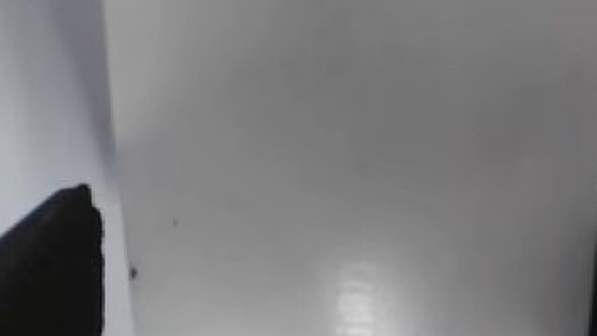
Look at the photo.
Along the gripper's own axes, the eraser @ (353, 28) is offset from the fingertips by 0.3 centimeters to the right, 3.5 centimeters up and 0.4 centimeters back.
